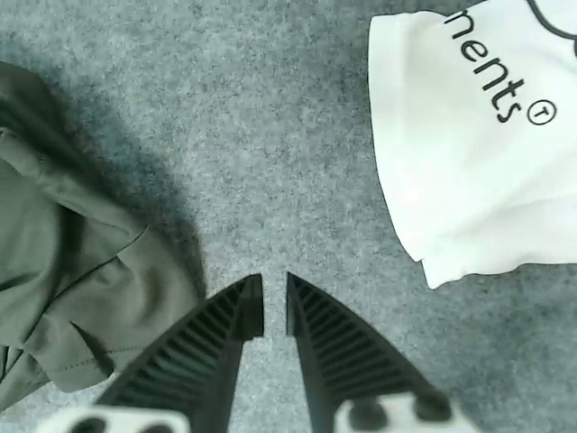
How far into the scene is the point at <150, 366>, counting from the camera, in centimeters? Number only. 9.0
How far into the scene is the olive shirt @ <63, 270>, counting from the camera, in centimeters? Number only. 23.0
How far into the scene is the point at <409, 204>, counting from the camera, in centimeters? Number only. 21.2
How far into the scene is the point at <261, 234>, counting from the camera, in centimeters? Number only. 23.6
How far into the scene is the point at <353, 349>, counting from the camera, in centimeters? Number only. 9.6
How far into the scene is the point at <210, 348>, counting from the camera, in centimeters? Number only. 9.7
